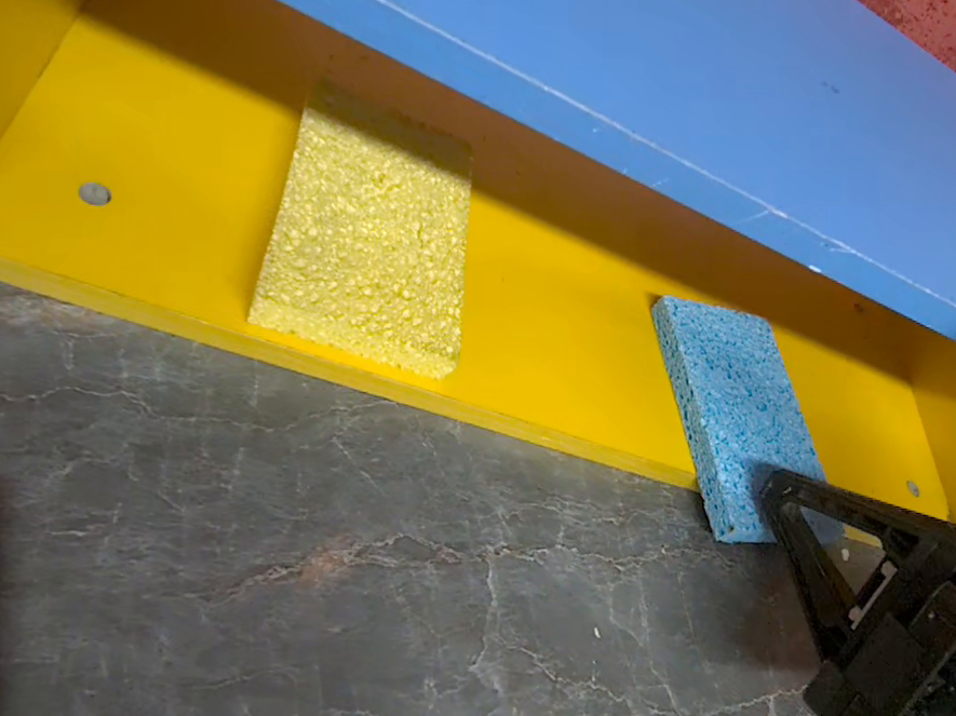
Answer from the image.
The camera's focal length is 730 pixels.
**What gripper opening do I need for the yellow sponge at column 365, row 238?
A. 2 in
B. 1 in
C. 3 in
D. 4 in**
C

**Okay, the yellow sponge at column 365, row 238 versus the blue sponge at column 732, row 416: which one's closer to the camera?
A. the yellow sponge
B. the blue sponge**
A

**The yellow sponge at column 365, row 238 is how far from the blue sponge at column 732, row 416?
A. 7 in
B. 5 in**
A

